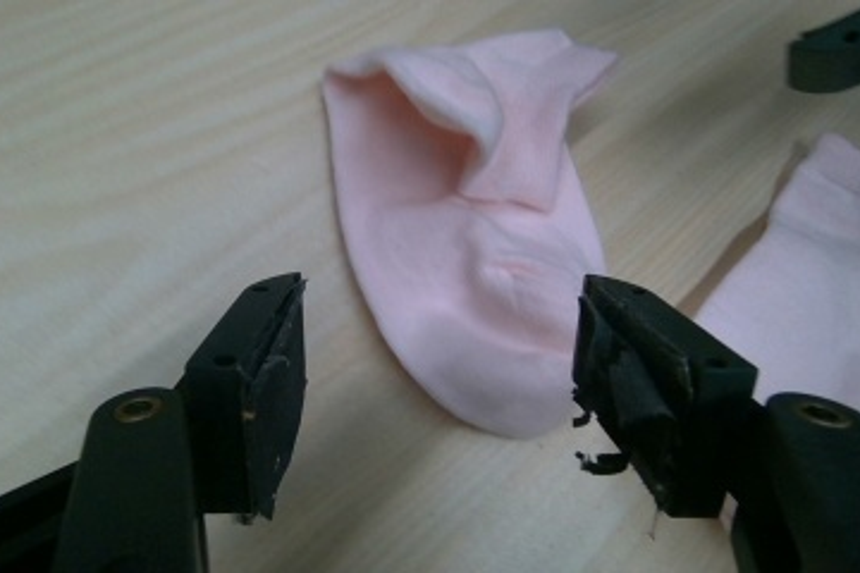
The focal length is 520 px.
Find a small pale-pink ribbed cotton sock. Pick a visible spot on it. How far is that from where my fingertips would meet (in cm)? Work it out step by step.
Where the fingertips would meet: at (443, 316), depth ~ 11.2 cm
Small pale-pink ribbed cotton sock: at (471, 242), depth ~ 14.6 cm
Ahead = object depth - fingertip depth = 14.6 - 11.2 = 3.4 cm
Right of the fingertips ~ 1.1 cm
Down from the fingertips ~ -1.9 cm
Total distance = sqrt(ahead**2 + right**2 + down**2) = sqrt(3.4**2 + 1.1**2 + (-1.9)**2) = 4.0 cm
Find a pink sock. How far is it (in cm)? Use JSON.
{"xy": [803, 309], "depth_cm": 16.7}
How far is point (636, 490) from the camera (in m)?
0.134
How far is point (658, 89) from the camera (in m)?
0.199
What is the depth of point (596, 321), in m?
0.091
